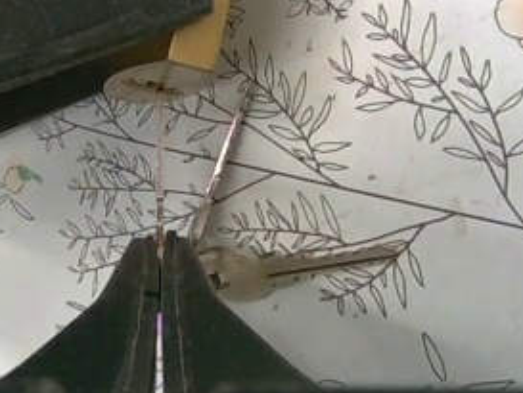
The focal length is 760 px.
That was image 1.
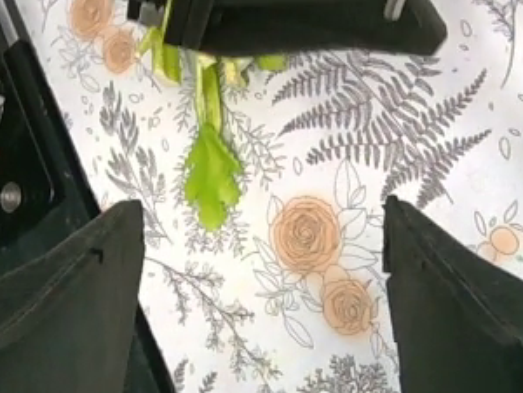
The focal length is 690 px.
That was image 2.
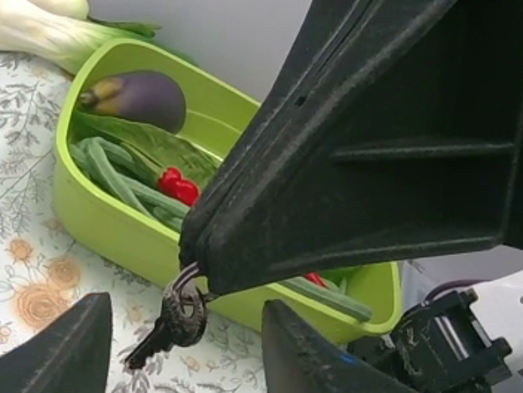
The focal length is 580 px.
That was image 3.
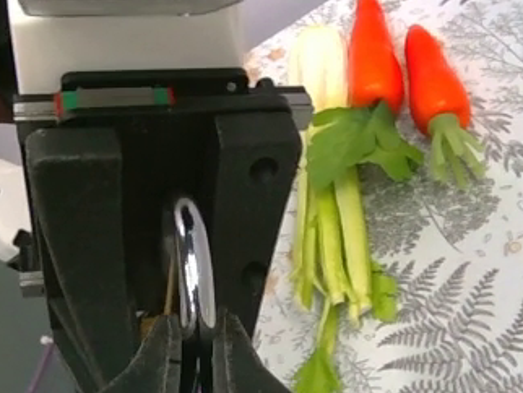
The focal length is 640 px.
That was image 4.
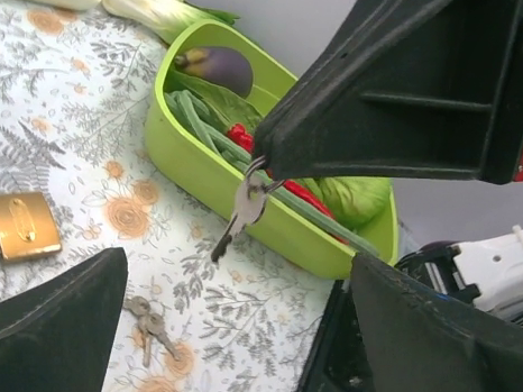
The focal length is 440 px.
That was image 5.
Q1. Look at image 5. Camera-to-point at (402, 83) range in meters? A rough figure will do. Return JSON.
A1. {"value_m": 0.14}

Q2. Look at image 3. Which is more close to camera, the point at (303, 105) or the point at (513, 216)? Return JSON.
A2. {"value": "point at (303, 105)"}

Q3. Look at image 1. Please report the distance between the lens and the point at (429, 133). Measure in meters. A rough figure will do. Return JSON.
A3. {"value_m": 0.15}

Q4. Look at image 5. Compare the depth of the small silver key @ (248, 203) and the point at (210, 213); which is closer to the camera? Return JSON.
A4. {"value": "small silver key @ (248, 203)"}

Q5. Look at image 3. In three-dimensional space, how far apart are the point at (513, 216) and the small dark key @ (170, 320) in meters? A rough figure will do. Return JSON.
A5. {"value_m": 0.09}

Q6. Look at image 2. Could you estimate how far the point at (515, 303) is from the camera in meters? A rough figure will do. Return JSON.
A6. {"value_m": 0.09}

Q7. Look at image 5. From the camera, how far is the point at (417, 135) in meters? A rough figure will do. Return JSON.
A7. {"value_m": 0.15}

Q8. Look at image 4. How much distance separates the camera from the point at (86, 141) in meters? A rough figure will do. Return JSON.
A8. {"value_m": 0.15}

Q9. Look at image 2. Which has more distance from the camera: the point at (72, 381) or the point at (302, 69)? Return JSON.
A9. {"value": "point at (302, 69)"}

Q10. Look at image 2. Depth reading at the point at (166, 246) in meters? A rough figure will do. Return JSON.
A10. {"value_m": 0.40}

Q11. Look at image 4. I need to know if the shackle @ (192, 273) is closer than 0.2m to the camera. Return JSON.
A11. {"value": true}

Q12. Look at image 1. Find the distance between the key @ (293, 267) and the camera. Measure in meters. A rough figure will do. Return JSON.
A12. {"value_m": 0.17}

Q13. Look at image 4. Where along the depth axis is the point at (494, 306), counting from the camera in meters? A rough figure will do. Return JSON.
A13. {"value_m": 0.42}

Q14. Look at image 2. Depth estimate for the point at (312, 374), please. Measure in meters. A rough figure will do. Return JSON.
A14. {"value_m": 0.35}

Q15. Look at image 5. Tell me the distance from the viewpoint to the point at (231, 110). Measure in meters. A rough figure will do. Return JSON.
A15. {"value_m": 0.53}

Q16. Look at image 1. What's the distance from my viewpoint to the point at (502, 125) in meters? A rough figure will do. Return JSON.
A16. {"value_m": 0.15}

